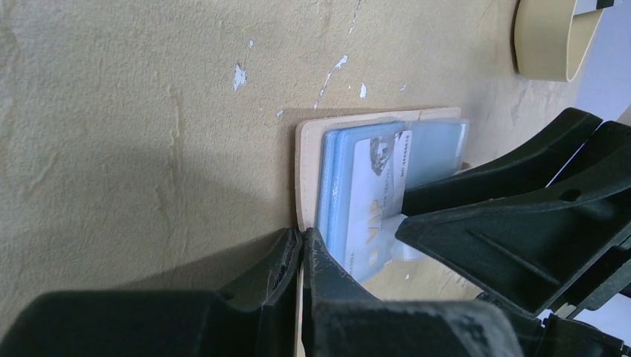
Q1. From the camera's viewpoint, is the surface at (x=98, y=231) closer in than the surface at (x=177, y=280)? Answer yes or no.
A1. Yes

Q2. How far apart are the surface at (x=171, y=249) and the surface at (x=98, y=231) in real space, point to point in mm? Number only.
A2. 24

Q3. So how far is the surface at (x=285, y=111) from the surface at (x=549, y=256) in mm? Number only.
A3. 150

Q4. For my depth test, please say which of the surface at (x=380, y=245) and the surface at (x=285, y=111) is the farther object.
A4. surface at (x=380, y=245)

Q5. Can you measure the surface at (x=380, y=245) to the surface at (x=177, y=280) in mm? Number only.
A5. 116

